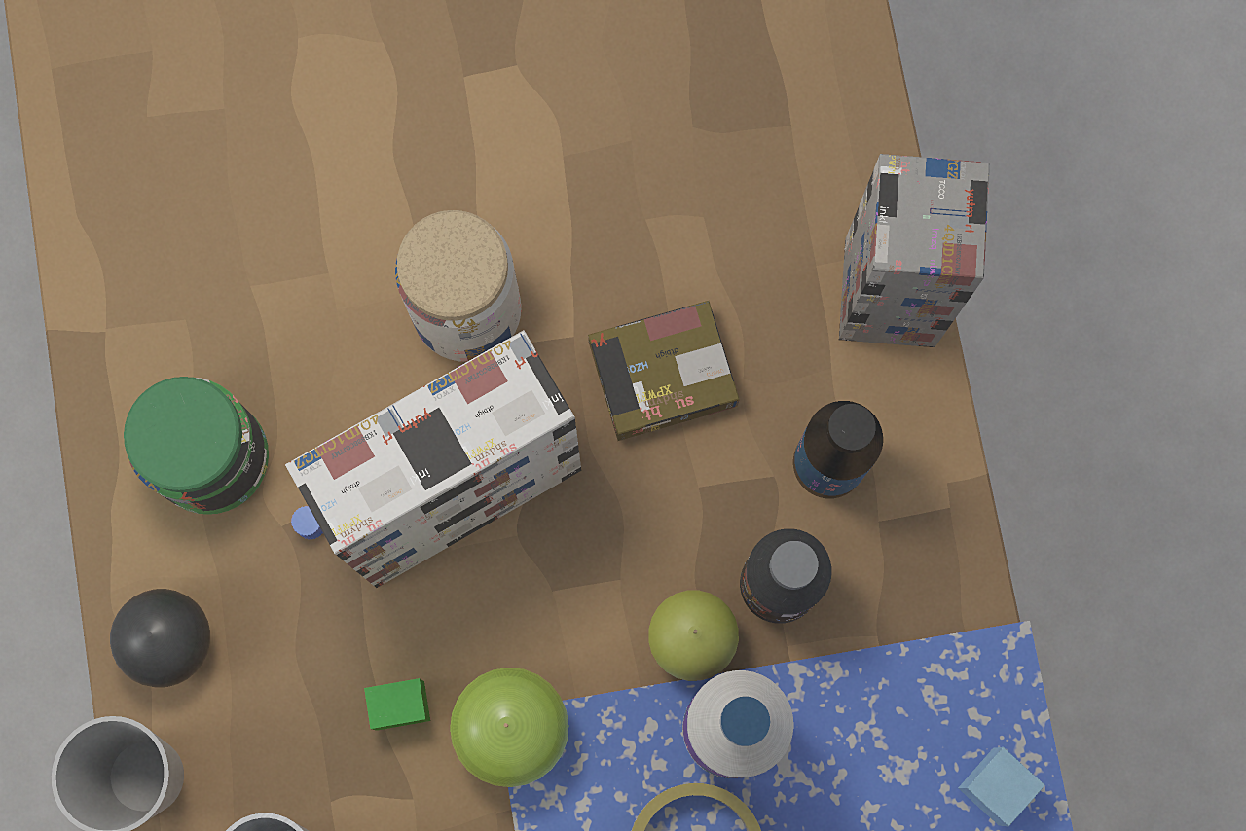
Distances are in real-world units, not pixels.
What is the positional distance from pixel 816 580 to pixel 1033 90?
122.0cm

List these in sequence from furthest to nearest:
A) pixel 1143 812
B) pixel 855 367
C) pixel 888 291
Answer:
pixel 1143 812 > pixel 855 367 > pixel 888 291

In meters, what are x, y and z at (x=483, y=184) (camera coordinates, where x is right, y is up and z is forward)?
(-0.101, 0.168, 1.446)

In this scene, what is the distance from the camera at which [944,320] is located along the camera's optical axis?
134.4 centimetres

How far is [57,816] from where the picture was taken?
7.195 ft

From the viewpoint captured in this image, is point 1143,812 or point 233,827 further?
point 1143,812

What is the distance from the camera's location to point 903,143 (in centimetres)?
145.3

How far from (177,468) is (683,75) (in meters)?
0.468

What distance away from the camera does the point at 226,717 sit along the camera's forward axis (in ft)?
4.514

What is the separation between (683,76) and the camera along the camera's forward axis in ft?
4.796

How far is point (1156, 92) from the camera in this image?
2348mm

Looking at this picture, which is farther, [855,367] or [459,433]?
[855,367]

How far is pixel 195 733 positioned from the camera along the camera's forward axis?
4.507 feet

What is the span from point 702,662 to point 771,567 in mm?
98

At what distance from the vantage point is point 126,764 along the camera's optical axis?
1.366 meters

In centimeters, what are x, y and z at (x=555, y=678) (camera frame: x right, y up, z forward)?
(-4.7, -18.3, 138.1)

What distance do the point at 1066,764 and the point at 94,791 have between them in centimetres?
122.2
